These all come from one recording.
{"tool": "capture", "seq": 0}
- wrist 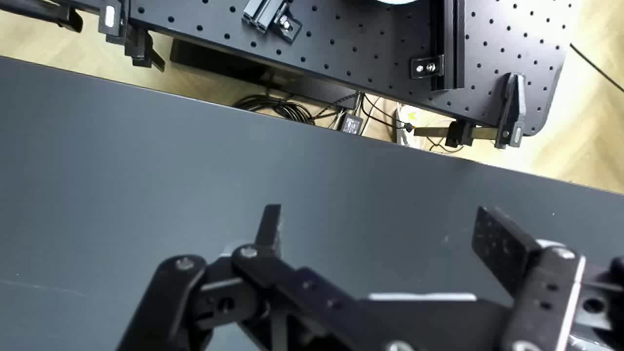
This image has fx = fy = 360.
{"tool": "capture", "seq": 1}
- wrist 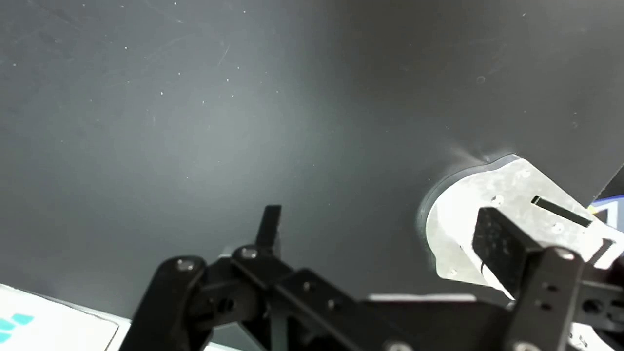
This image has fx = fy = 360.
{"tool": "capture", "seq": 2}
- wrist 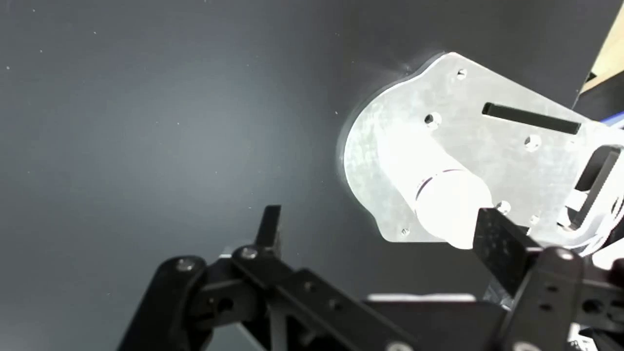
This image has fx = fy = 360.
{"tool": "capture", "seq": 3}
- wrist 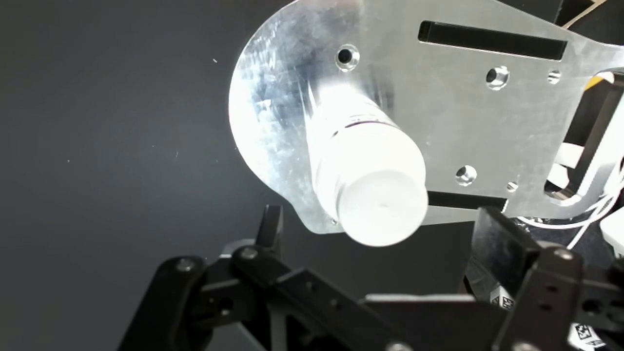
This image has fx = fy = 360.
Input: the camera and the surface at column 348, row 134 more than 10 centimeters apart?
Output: yes
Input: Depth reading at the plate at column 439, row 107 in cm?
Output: 23.8 centimeters
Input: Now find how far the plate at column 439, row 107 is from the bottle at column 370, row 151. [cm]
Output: 10.6 centimeters
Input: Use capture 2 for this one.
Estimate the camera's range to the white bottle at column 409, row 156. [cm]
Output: 33.2 centimeters
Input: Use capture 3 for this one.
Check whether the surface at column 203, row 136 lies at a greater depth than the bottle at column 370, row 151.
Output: yes
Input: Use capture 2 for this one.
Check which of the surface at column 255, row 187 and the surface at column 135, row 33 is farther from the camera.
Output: the surface at column 255, row 187
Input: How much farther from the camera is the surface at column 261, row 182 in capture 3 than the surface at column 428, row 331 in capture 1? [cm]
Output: 19.2 centimeters
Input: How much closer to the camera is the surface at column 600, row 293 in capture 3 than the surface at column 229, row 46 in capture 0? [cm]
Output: 34.5 centimeters
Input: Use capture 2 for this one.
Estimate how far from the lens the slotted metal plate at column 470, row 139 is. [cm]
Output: 33.1 centimeters
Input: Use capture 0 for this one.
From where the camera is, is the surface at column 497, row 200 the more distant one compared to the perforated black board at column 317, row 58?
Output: yes
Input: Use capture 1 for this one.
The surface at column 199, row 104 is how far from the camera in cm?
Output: 40.7 centimeters
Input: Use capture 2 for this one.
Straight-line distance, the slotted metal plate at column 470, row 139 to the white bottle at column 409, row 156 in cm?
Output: 5.8 centimeters
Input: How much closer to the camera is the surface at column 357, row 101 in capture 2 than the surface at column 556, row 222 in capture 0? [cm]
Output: 28.6 centimeters
